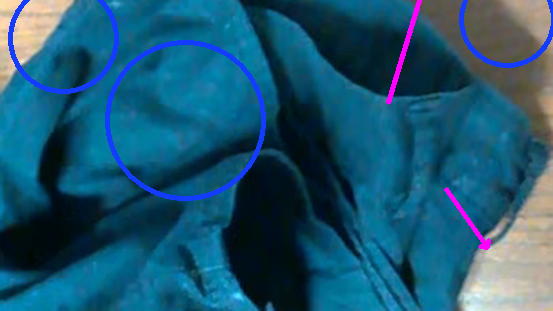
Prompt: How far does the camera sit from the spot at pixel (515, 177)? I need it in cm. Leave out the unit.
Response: 23.9

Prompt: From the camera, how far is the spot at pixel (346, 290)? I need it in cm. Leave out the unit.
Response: 25.6

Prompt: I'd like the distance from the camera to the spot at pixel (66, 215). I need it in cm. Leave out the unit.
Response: 29.4

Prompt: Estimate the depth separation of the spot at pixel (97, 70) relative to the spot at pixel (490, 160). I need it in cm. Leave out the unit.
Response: 5.1

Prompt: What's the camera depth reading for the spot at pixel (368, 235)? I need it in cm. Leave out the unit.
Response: 24.9

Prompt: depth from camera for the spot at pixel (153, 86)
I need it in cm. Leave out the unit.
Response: 28.0

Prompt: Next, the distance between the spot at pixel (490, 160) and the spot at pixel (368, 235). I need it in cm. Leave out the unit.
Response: 5.6

